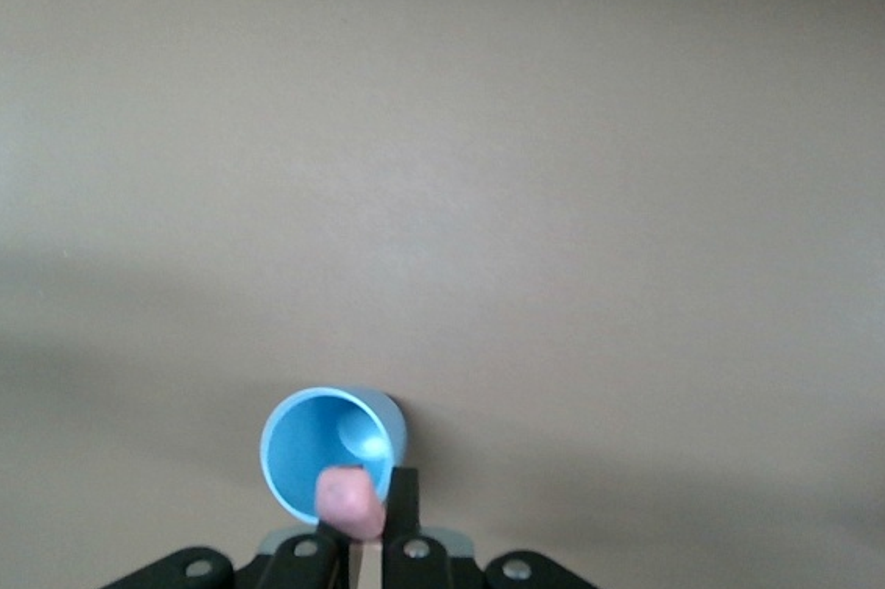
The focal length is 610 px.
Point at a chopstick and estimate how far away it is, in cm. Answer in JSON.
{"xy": [349, 499], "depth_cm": 13.8}
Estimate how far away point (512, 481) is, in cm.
43.4
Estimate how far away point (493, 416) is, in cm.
43.8
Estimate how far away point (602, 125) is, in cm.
43.4
